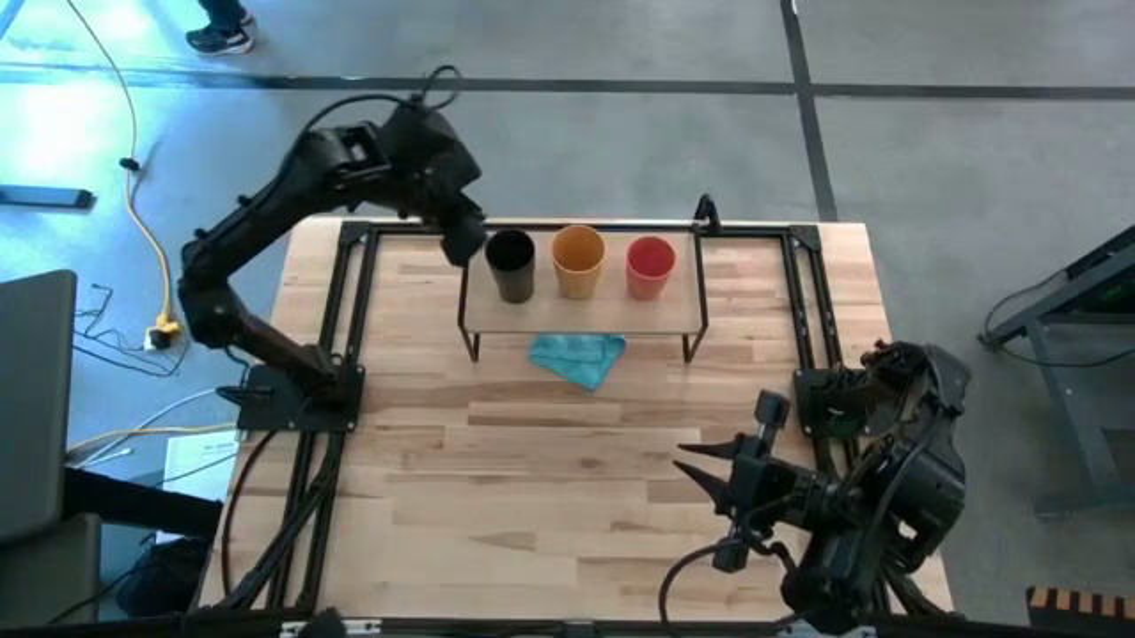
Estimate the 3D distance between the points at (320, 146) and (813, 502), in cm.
60.8
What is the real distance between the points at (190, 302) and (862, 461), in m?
0.748
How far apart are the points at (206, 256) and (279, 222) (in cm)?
8.8
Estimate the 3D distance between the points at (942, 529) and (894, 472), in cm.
5.7
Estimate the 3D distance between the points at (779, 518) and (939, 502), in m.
0.131
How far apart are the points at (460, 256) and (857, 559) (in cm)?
54.1
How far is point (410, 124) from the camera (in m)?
0.631
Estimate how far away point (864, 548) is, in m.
0.447
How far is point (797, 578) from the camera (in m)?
0.449
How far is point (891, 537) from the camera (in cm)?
45.0
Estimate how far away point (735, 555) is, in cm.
53.5
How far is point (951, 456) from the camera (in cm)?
46.7
